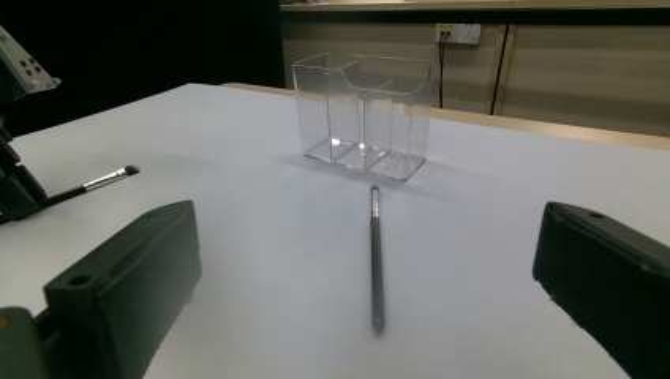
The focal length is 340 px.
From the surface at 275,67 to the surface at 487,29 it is 0.857 metres.
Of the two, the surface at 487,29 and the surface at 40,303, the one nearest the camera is the surface at 40,303.
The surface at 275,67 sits 1.446 metres from the camera.
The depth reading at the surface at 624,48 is 1.148 metres.
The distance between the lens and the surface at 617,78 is 1.195 metres.
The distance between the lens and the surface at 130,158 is 0.407 metres.
